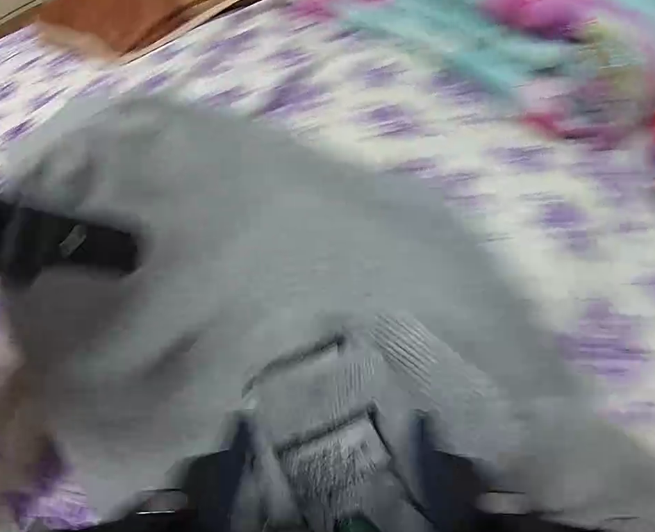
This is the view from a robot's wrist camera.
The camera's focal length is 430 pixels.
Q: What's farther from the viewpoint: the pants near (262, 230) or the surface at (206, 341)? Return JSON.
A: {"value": "pants near (262, 230)"}
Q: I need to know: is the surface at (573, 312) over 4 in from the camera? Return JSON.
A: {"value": true}
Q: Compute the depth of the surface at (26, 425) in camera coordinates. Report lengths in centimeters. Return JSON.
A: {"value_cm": 16.7}
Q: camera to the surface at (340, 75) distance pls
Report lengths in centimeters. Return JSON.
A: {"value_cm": 37.1}
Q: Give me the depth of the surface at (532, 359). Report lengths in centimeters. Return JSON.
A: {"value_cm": 18.5}
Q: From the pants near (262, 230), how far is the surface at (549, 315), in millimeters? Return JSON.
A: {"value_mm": 168}
